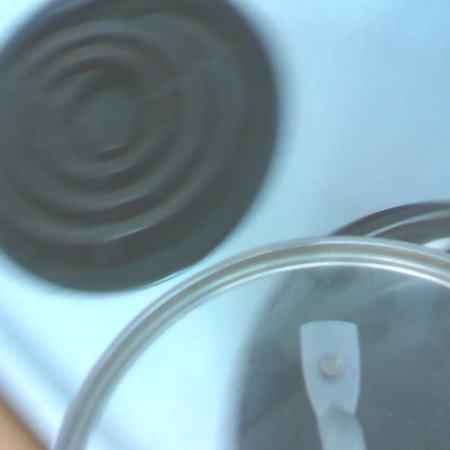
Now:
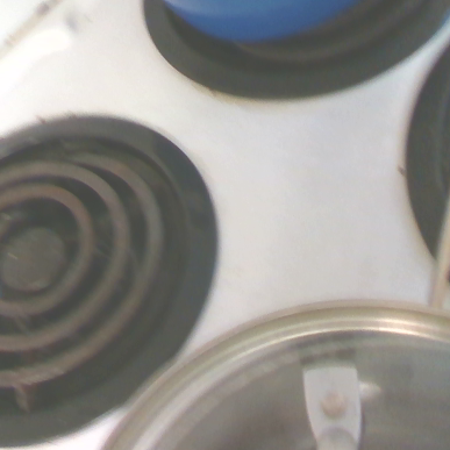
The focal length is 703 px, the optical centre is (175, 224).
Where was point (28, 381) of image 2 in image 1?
[108, 237]
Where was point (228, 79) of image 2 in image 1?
out of view
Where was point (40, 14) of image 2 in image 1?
out of view
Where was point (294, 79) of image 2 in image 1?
out of view
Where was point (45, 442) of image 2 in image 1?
[127, 289]
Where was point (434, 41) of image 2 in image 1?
out of view
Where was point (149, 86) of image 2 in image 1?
out of view
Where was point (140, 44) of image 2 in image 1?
out of view
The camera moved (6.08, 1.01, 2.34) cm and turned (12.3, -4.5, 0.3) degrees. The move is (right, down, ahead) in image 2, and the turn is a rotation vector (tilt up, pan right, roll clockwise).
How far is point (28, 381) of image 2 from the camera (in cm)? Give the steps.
In image 1: (108, 237)
Lens distortion: small
Without the rotation = (108, 237) rotated by (-12.3, 4.5, -0.3) degrees = (163, 391)
Disparity in x = 163 - 28 = 135 px
Pixels from centre = 163 - 175 = -12 px
Depth = (focal length * move right - pixels from centre * move ahead) / disparity = (703 * 6.08 - (-12) * 2.34) / 135 = (4274.24 - (-28.08)) / 135 = 4302.32 / 135 = 31.9 cm
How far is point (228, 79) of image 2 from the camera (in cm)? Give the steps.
In image 1: out of view, so can't triangulate
Depth by eye: about 38.5 cm
